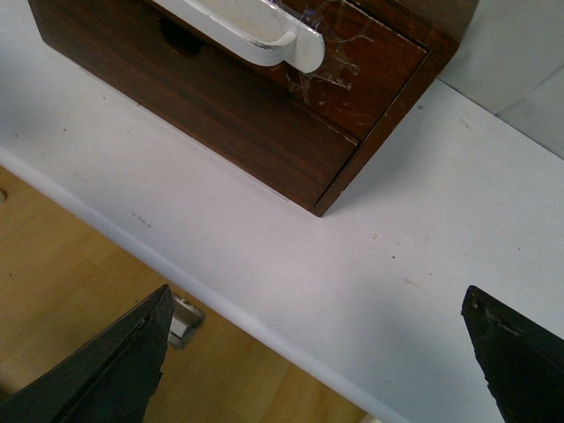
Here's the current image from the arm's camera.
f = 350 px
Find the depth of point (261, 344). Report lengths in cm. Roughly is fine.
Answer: It's roughly 31 cm from the lens.
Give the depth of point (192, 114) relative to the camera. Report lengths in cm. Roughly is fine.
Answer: It's roughly 34 cm from the lens.
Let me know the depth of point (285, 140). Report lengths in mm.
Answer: I'd estimate 300 mm.
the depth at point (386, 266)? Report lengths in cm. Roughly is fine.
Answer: The camera is 36 cm from point (386, 266).
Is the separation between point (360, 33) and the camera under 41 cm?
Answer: yes
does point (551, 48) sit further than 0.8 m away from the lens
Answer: no
